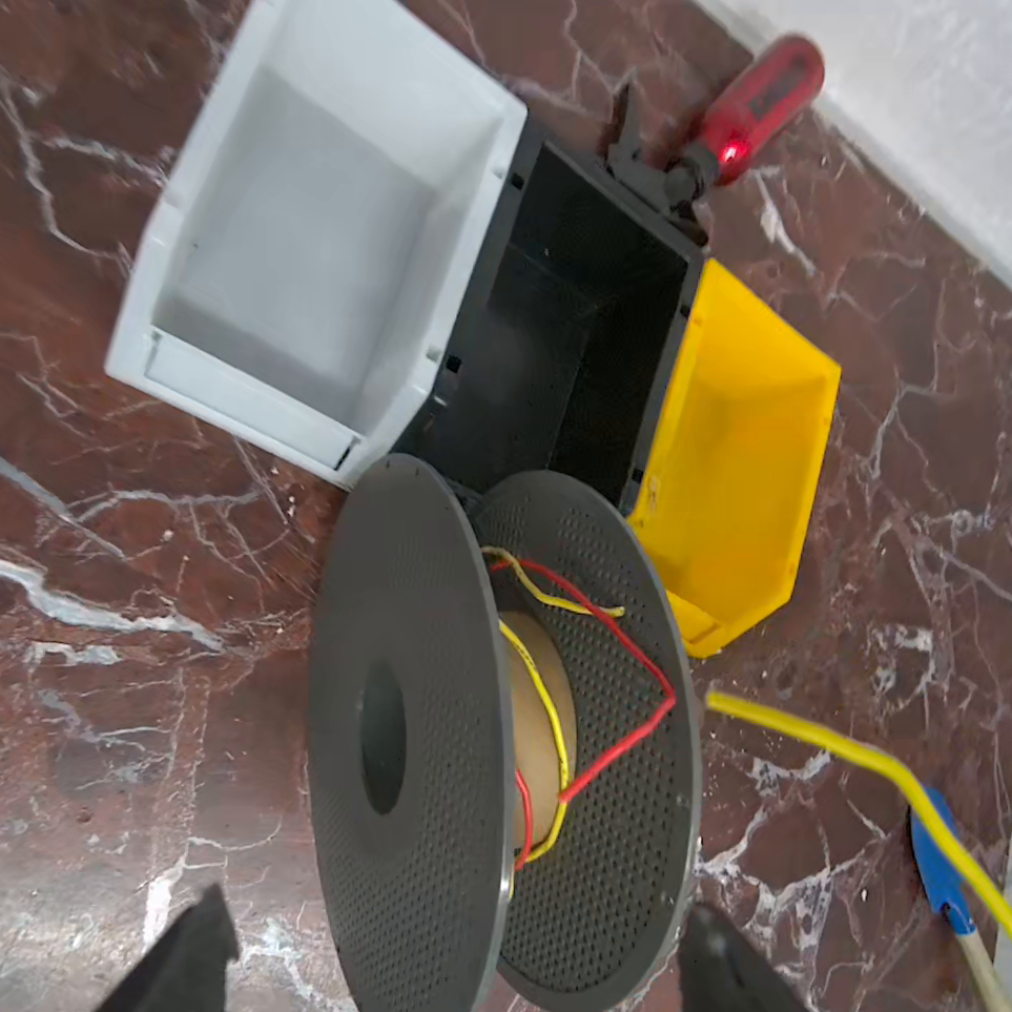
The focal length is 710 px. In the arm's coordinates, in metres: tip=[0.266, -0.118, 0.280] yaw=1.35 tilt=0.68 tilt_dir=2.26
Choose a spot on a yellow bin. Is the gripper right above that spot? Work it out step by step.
Yellow bin: pixel (746, 419)
Where the gripper would land: (185, 688)
Error right in the picture ≈ 0.347 m
Error up in the picture ≈ 0.149 m
Picture right, in the arm's axes = (cos(yaw), sin(yaw)) = (cos(1.35), sin(1.35)) = (0.219, 0.976)
Picture up, in the arm's axes = (-sin(yaw), cos(yaw)) = (-0.976, 0.219)
Move = error right * picture right + error up * picture up = 0.347 * (0.219, 0.976) + 0.149 * (-0.976, 0.219) = (-0.069, 0.371) m
New position = tip + move = (0.266, -0.118) + (-0.069, 0.371) = (0.197, 0.253) m
Distance to move = sqrt((-0.069)^2 + 0.371^2) = 0.377 m
Lined up (within 0.02 m)? 0.377 >= 0.02, so no
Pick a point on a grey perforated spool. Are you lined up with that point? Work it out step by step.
Grey perforated spool: pixel (599, 896)
Where the gripper would land: (185, 688)
Error right in the picture ≈ 0.117 m
Error up in the picture ≈ -0.055 m
Picture right, in the arm's axes = (cos(yaw), sin(yaw)) = (cos(1.35), sin(1.35)) = (0.219, 0.976)
Picture up, in the arm's axes = (-sin(yaw), cos(yaw)) = (-0.976, 0.219)
Move = error right * picture right + error up * picture up = 0.117 * (0.219, 0.976) + (-0.055) * (-0.976, 0.219) = (0.079, 0.102) m
New position = tip + move = (0.266, -0.118) + (0.079, 0.102) = (0.345, -0.016) m
Distance to move = sqrt(0.079^2 + 0.102^2) = 0.129 m
Lined up (within 0.02 m)? 0.129 >= 0.02, so no
